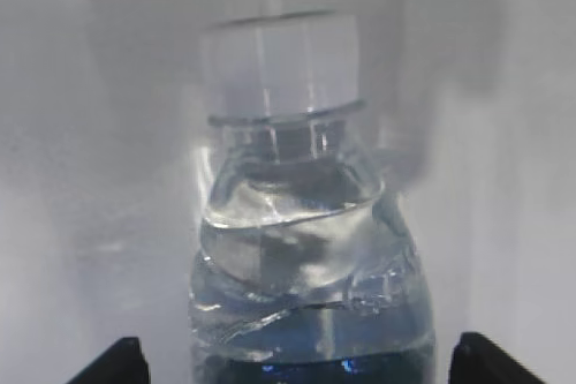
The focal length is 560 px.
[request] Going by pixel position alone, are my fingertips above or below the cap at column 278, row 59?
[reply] Below.
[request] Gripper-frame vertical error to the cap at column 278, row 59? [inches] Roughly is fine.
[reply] Up 2 inches.
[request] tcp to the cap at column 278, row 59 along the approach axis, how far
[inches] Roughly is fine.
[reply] 2 inches.
